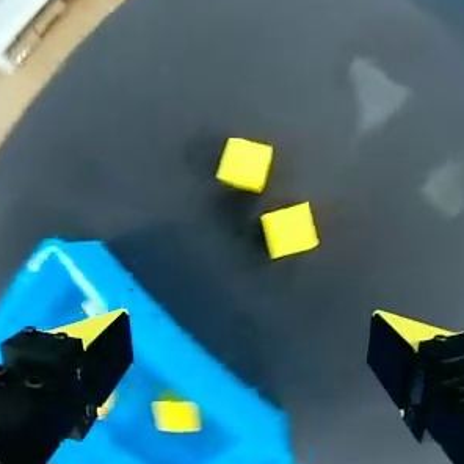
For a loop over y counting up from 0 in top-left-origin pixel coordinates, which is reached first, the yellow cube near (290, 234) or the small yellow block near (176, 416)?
The yellow cube.
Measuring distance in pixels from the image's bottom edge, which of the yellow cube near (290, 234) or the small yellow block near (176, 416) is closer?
The small yellow block.
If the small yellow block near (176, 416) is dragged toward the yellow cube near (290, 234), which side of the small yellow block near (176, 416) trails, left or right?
Left.
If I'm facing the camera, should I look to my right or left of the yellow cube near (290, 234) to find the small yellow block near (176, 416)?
Right.
